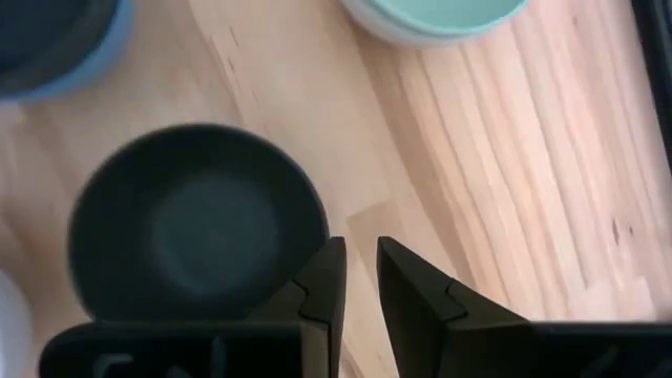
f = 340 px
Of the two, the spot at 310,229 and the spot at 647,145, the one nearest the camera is the spot at 310,229.
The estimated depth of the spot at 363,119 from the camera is 29 cm.
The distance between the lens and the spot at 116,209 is 21 cm.
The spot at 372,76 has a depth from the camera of 29 cm.
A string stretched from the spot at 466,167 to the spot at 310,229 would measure 17 cm.
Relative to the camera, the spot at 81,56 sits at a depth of 18 cm.
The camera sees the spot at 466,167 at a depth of 31 cm.
